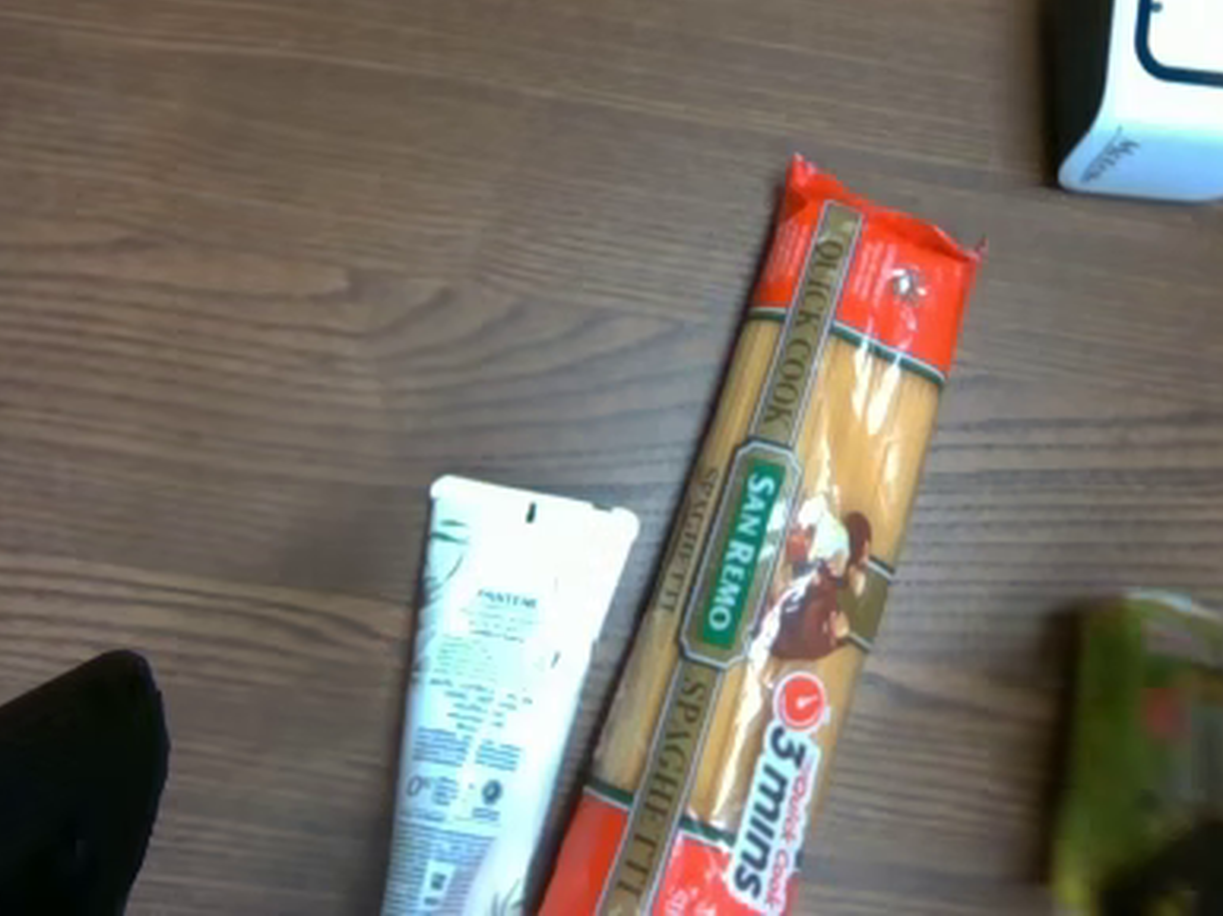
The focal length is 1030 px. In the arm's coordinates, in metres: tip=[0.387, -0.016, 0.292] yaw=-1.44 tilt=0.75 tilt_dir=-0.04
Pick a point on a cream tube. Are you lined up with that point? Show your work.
Cream tube: pixel (527, 553)
Spot straight below the gripper: (557, 658)
Offset right in the image ≈ -0.012 m
Offset up in the image ≈ 0.036 m
Image right, in the arm's axes = (cos(yaw), sin(yaw)) = (cos(-1.44), sin(-1.44)) = (0.130, -0.991)
Image up, in the arm's axes = (-sin(yaw), cos(yaw)) = (0.991, 0.130)
Move = offset right · image right + offset up · image up = -0.012 · (0.130, -0.991) + 0.036 · (0.991, 0.130) = (0.034, 0.017) m
Target = tip + move = (0.387, -0.016) + (0.034, 0.017) = (0.421, 0.001) m
Distance to move = √(0.034² + 0.017²) = 0.038 m
Lined up (within 0.02 m)? 0.038 ≥ 0.02, so no
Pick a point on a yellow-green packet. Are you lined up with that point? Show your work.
Yellow-green packet: pixel (1161, 692)
Spot straight below the gripper: (557, 658)
Offset right in the image ≈ 0.207 m
Offset up in the image ≈ -0.010 m
Image right, in the arm's axes = (cos(yaw), sin(yaw)) = (cos(-1.44), sin(-1.44)) = (0.130, -0.991)
Image up, in the arm's axes = (-sin(yaw), cos(yaw)) = (0.991, 0.130)
Move = offset right · image right + offset up · image up = 0.207 · (0.130, -0.991) + (-0.010) · (0.991, 0.130) = (0.017, -0.206) m
Target = tip + move = (0.387, -0.016) + (0.017, -0.206) = (0.404, -0.222) m
Distance to move = √(0.017² + (-0.206)²) = 0.207 m
Lined up (within 0.02 m)? 0.207 ≥ 0.02, so no
